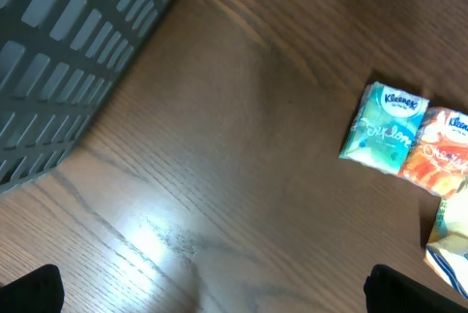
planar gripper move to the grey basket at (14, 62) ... left by 9.5 cm; up by 5.4 cm
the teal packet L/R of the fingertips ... right
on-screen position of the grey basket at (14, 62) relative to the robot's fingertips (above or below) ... above
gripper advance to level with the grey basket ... 8.9 cm
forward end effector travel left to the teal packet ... 20.8 cm
